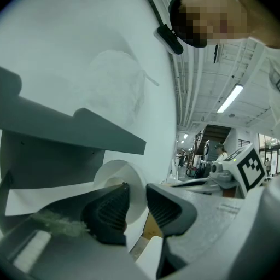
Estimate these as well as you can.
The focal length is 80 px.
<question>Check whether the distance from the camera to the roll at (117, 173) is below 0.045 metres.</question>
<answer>Nope</answer>
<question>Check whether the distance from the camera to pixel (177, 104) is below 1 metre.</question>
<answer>Nope</answer>
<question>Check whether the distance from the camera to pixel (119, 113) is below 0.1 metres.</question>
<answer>Nope</answer>
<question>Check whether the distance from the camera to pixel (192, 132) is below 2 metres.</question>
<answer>Nope</answer>
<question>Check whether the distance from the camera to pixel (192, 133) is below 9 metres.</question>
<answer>Yep</answer>
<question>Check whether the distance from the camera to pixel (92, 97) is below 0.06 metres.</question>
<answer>Nope</answer>
